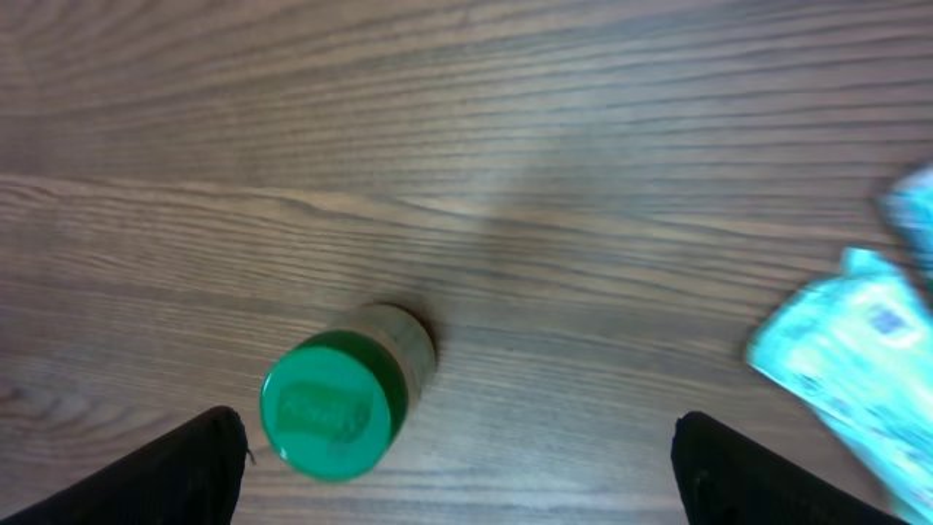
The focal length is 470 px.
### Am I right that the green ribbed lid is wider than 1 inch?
Yep

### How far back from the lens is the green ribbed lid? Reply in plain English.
The distance between the lens and the green ribbed lid is 8.3 inches.

